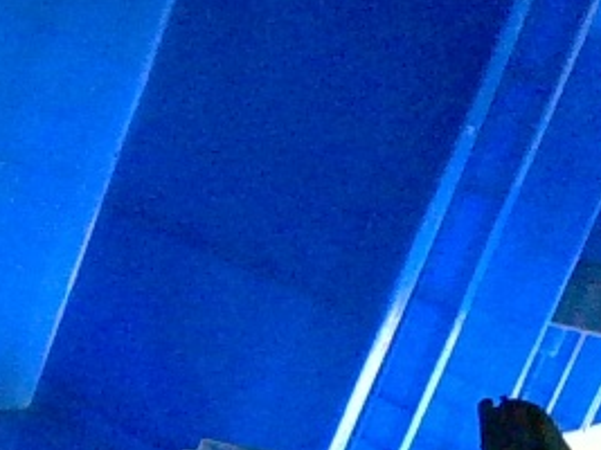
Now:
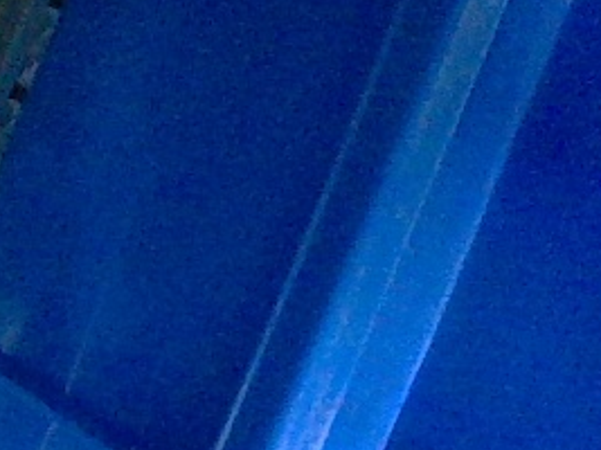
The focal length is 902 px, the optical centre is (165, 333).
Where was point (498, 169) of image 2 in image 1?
out of view
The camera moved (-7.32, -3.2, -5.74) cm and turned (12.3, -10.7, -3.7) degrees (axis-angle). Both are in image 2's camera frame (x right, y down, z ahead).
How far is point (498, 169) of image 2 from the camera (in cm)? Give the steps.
In image 1: out of view, so can't triangulate
Depth by eye ≈ 52.7 cm
